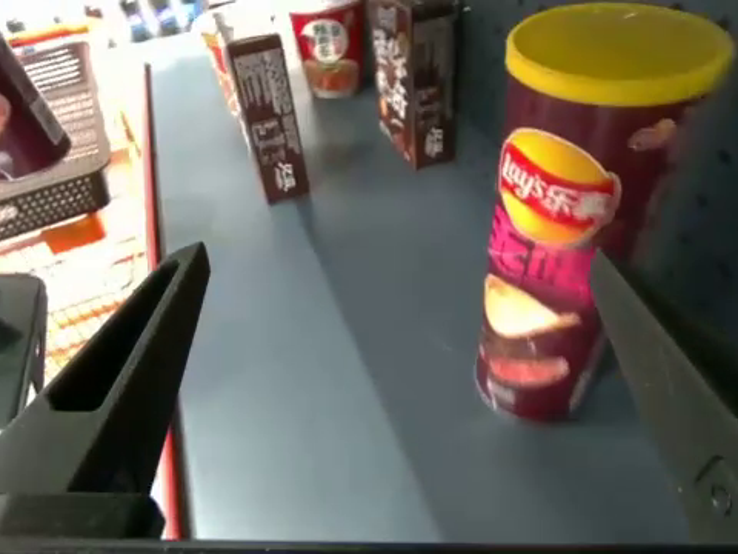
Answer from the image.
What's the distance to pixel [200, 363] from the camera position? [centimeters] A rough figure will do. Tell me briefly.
From the viewpoint of this photo, pixel [200, 363] is 34 centimeters away.

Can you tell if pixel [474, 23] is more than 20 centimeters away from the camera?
yes

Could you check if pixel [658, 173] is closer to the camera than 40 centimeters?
yes

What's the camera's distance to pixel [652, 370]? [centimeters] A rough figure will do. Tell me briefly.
In this image, the depth of pixel [652, 370] is roughly 10 centimeters.

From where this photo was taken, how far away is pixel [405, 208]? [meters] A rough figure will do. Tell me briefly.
The distance from the camera to pixel [405, 208] is 0.42 meters.

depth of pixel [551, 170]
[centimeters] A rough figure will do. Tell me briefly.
In camera coordinates, pixel [551, 170] has a depth of 17 centimeters.

